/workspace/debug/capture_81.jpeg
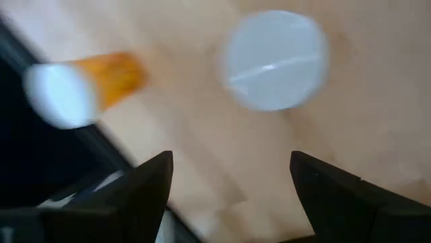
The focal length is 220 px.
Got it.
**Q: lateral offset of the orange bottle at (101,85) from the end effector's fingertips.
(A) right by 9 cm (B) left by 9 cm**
(B)

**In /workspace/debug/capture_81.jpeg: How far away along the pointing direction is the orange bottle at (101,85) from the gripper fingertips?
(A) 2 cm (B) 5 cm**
(B)

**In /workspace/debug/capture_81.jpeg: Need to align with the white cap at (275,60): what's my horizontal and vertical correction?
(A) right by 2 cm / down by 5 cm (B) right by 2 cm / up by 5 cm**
(B)

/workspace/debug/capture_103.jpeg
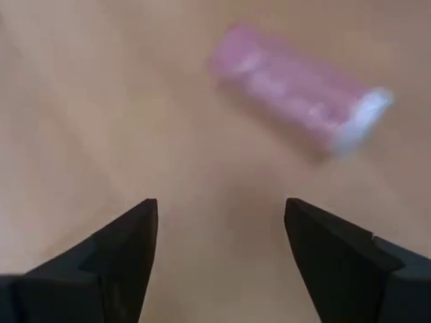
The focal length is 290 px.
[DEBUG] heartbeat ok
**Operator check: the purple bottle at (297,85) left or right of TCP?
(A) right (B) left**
(A)

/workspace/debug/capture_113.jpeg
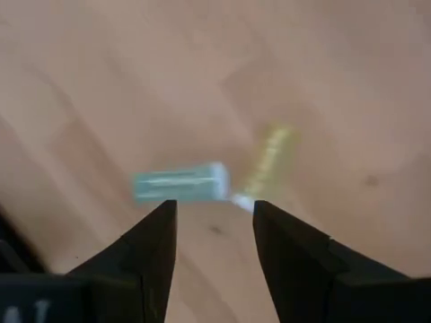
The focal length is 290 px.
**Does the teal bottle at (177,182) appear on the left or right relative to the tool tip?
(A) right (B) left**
(B)

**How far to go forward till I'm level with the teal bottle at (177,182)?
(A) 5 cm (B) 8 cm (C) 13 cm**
(B)

